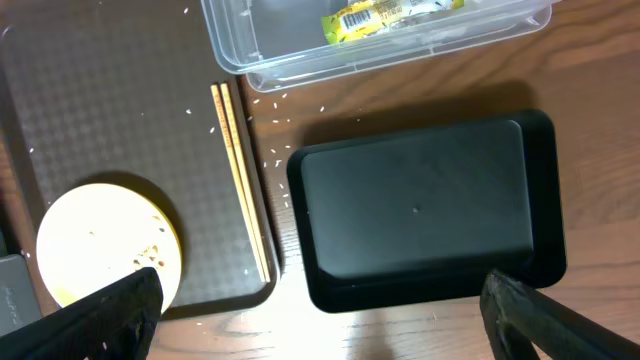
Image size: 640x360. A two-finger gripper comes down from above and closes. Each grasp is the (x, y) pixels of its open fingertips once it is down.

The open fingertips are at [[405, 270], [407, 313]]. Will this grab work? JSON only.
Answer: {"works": true}

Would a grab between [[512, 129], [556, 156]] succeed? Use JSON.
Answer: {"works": false, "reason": "off_balance"}

